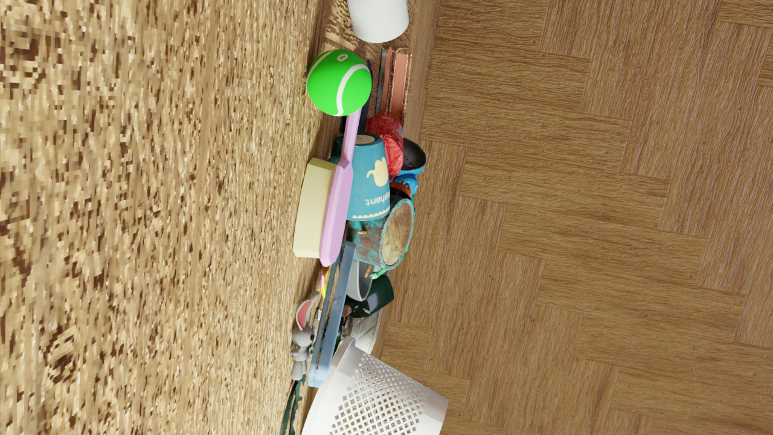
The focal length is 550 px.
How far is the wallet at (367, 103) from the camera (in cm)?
81.0
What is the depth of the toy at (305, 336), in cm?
69.9
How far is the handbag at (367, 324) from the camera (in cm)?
122.8
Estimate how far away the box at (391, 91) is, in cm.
108.7
